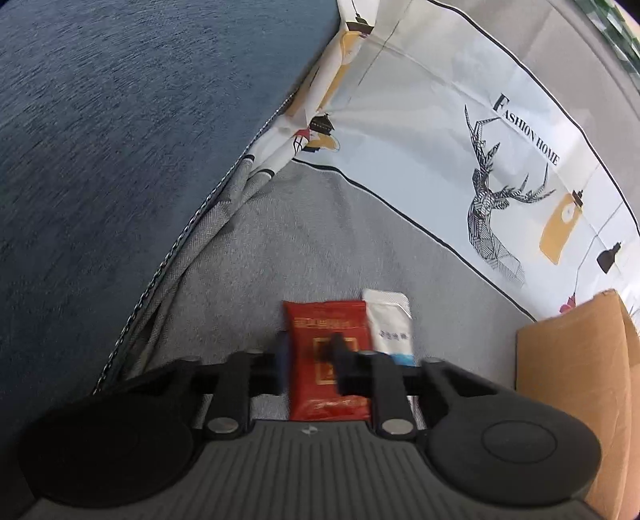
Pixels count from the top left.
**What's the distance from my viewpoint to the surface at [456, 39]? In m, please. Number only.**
0.245

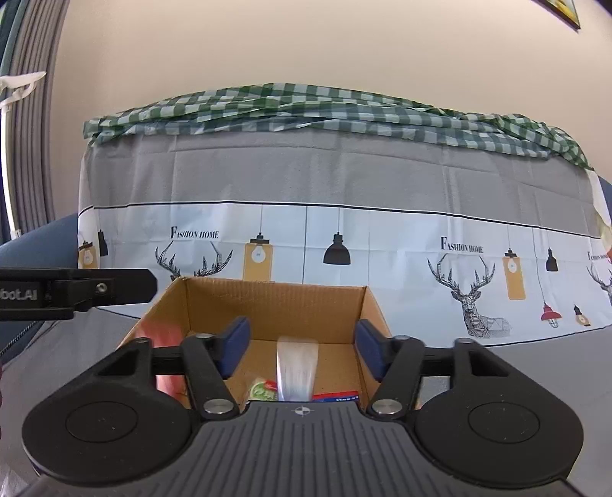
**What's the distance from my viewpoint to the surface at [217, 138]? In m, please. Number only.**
0.598

